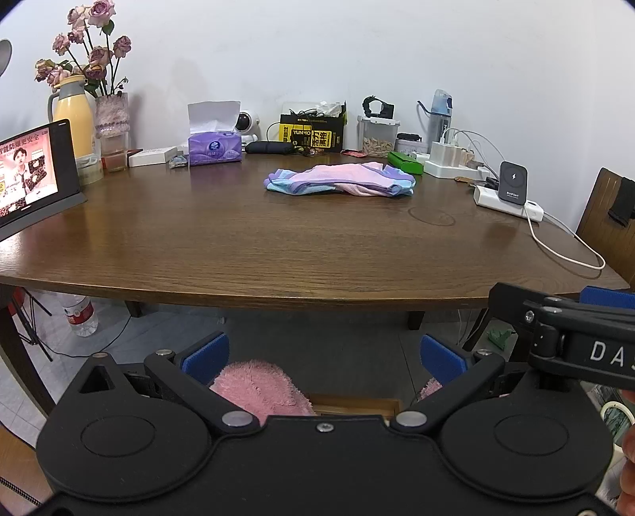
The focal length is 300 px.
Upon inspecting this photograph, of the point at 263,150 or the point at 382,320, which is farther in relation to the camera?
the point at 382,320

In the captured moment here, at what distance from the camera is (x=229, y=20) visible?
2.229 ft

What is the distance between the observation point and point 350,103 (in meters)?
0.848

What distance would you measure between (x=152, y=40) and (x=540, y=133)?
4.854 ft

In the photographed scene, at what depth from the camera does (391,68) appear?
78.2 cm

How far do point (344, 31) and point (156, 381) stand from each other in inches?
39.25

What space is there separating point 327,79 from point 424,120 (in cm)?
34.6

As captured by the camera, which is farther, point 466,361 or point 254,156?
point 254,156

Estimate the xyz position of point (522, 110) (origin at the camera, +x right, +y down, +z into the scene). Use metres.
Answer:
(0.737, -0.563, 0.815)

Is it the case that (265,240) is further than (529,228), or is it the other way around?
(529,228)

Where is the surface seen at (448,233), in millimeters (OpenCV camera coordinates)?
(169, -39, 381)

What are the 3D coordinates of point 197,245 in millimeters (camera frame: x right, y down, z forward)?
(-142, -17, 306)

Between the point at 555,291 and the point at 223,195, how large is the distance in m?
0.496

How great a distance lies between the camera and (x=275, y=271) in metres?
0.272

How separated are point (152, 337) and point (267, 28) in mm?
1223

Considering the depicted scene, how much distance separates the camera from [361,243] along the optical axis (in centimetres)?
33.5

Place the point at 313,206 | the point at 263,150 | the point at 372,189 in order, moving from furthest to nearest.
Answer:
the point at 263,150, the point at 372,189, the point at 313,206

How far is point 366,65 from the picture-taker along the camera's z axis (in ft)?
2.556

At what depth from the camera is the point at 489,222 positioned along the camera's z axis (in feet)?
1.442

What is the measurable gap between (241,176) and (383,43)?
649 mm

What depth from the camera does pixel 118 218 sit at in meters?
0.362

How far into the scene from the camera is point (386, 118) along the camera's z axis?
793 millimetres

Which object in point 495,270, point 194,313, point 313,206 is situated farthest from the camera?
point 194,313
